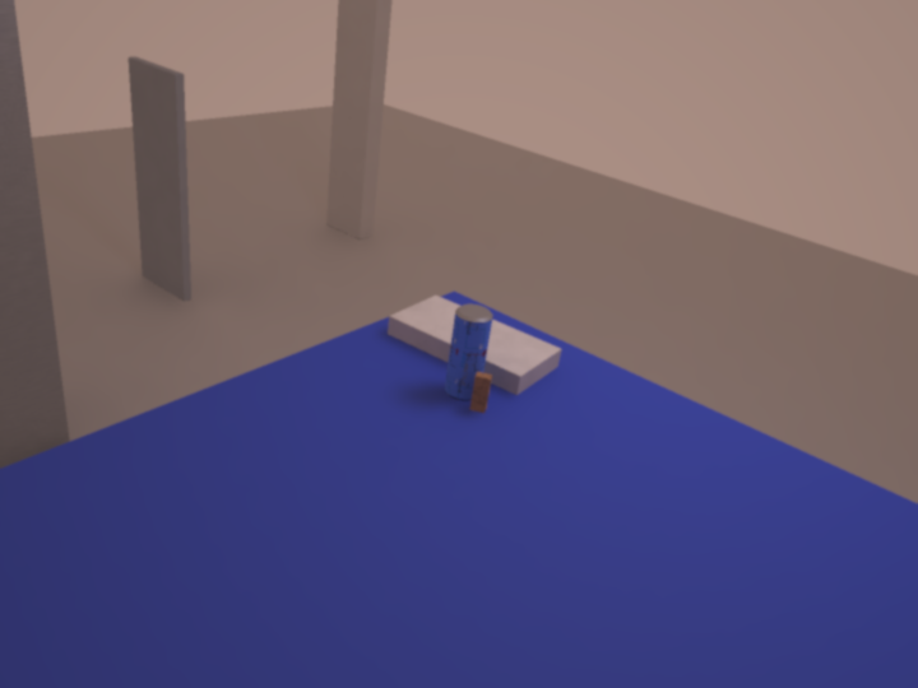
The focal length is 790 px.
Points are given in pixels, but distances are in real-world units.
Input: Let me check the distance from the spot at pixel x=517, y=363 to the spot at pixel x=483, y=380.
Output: approx. 11.0 centimeters
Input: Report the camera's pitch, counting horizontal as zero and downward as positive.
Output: approx. 28°
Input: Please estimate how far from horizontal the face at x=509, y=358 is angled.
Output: approx. 0°
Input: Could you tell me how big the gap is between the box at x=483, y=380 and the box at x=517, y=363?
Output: approx. 6.4 centimeters
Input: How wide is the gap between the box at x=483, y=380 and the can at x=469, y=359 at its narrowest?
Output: approx. 0.8 centimeters
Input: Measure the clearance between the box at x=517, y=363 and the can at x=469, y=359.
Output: approx. 2.8 centimeters
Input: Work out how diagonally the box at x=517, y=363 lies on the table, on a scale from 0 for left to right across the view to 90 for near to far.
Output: approx. 36°
